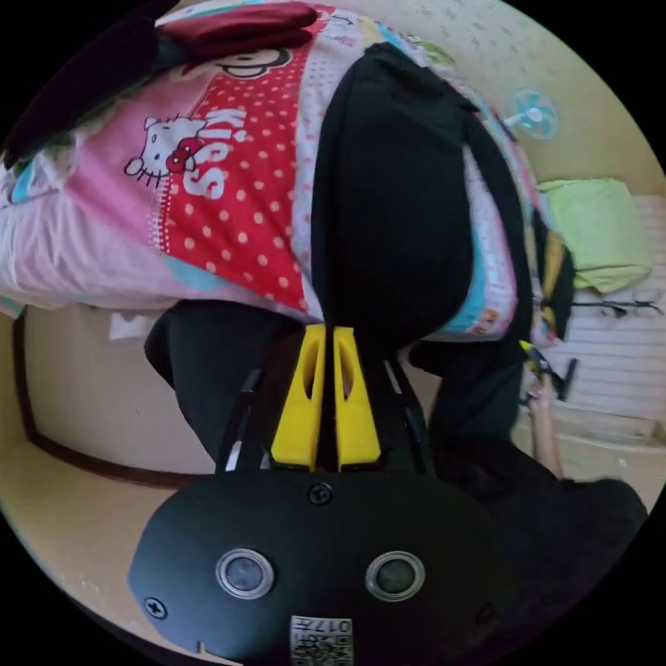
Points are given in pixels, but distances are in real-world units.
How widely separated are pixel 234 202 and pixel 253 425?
0.135m

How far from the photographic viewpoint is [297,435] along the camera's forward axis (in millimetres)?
66

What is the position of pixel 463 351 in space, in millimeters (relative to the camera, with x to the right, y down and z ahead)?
(307, 44, 436)

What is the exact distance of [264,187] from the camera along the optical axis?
4.72 inches

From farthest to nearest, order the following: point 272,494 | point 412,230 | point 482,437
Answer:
1. point 482,437
2. point 412,230
3. point 272,494

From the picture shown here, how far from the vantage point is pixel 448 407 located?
391 mm

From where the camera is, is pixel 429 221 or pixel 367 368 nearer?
pixel 367 368

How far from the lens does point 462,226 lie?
0.201 metres

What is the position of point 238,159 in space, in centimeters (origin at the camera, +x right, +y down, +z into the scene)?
(-6.6, -12.2, 10.8)

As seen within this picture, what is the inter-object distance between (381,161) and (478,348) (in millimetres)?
420

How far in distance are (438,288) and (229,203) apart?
214 millimetres

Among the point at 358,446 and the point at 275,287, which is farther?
the point at 275,287

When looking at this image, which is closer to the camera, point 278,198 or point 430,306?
point 278,198

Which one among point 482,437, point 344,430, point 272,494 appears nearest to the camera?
point 272,494

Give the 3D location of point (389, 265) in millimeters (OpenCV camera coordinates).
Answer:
(52, -62, 183)

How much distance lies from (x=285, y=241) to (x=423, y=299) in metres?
0.152

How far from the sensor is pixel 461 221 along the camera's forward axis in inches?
7.82

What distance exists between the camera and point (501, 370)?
34.1 centimetres

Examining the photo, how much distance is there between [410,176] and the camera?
6.57 inches

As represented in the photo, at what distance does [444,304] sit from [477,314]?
0.094m

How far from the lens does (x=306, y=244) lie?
0.460 ft

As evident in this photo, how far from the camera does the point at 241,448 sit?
0.061m
